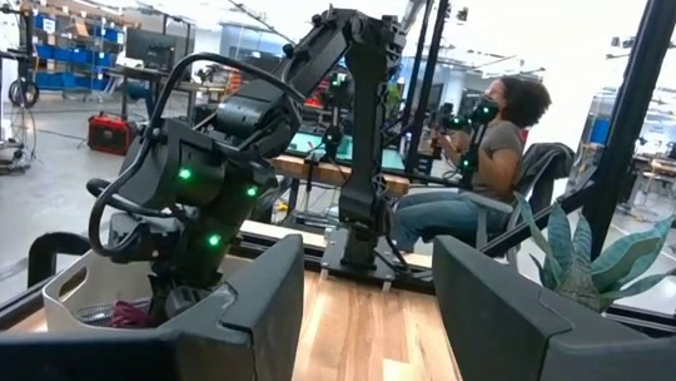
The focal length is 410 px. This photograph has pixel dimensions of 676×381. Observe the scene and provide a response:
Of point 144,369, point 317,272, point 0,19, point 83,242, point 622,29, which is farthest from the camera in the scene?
point 622,29

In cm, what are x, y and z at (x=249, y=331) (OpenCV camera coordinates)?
(-1.3, 2.1, 6.1)

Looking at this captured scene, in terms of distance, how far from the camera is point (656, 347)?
0.04 m

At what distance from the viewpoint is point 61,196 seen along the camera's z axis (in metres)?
3.06

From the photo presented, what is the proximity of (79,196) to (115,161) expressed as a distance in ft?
3.81

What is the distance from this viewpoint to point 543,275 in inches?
19.96

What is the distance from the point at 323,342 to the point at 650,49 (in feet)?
2.05

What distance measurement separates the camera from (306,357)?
48.0cm

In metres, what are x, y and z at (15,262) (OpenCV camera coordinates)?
(-1.669, 0.373, 2.098)

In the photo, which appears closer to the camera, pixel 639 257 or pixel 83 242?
pixel 639 257

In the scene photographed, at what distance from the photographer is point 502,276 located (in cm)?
7.9

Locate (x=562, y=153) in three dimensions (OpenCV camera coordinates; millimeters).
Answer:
(959, -158, 1708)

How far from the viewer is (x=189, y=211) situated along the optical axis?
14.82 inches

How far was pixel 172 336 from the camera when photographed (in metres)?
0.04

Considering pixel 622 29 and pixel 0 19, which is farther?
pixel 622 29

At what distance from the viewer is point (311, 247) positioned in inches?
29.98

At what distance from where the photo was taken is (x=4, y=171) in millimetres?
3350

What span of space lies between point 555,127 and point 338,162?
13.416 ft

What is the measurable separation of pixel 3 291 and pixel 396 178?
1.85 m

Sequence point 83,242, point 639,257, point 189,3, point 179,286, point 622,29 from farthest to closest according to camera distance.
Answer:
1. point 189,3
2. point 622,29
3. point 83,242
4. point 639,257
5. point 179,286

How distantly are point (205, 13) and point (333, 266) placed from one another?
17.875 ft

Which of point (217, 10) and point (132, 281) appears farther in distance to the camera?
point (217, 10)

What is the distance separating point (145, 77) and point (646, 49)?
219.43 inches
